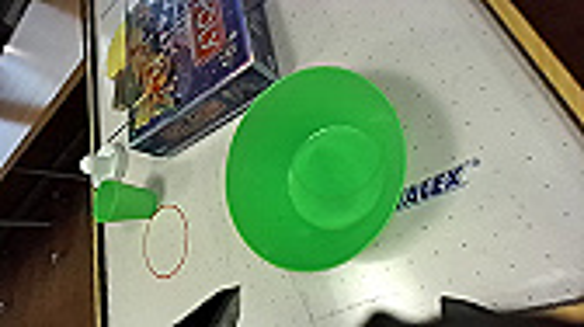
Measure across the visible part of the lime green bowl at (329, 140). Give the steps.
True size ≈ 20.0 cm
Endpoints: (271, 258), (361, 77)
Size in pixels = √((361 − 271)² + (258 − 77)²) = 202 px
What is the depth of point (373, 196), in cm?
33.1
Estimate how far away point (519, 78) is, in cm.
27.0
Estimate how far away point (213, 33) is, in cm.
42.6
